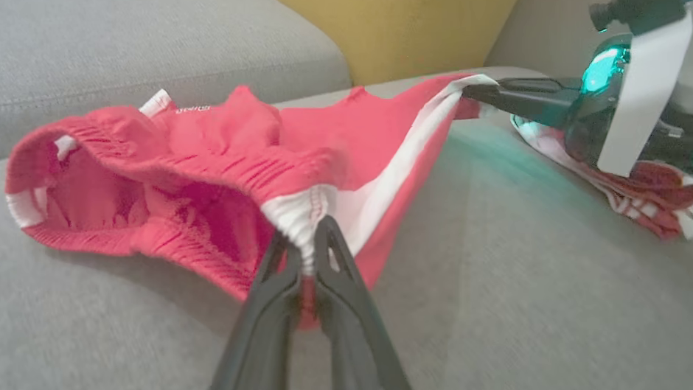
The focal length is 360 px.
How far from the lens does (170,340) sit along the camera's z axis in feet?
0.498

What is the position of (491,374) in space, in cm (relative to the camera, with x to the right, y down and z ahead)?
(7.1, 8.8, 18.3)

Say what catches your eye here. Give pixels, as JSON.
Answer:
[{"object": "garment", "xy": [188, 164]}]

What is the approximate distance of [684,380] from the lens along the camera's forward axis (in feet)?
0.716

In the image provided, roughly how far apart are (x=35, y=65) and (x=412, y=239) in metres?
0.417

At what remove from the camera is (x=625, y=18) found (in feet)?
0.727

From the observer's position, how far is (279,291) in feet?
0.249

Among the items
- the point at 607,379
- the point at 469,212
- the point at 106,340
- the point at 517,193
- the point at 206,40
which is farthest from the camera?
the point at 206,40

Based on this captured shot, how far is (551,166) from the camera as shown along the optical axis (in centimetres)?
35.1

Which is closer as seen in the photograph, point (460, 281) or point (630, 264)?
point (460, 281)

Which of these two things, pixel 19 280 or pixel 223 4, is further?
pixel 223 4

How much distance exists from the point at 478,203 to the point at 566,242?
6.6 centimetres

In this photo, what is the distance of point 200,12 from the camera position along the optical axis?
0.503m

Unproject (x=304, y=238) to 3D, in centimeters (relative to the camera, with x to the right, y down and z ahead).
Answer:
(-1.1, 1.1, 8.9)

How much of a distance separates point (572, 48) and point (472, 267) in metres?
0.658

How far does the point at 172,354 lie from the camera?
148 mm

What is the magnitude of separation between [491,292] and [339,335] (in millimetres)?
174

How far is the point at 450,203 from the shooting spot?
272mm
